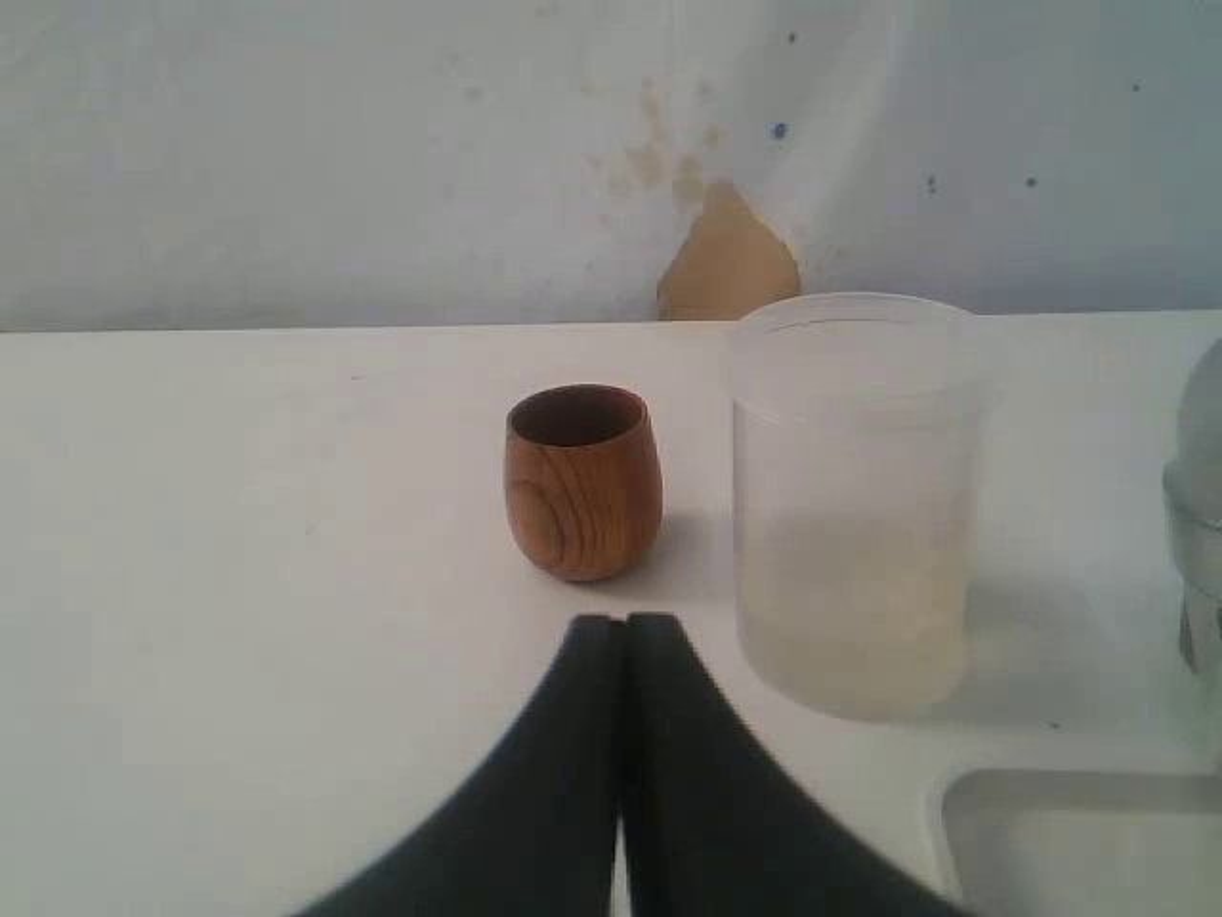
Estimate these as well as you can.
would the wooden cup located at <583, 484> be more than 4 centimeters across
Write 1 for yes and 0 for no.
1
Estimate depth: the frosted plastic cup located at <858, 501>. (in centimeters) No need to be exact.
32 centimeters
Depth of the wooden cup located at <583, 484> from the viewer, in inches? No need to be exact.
16 inches
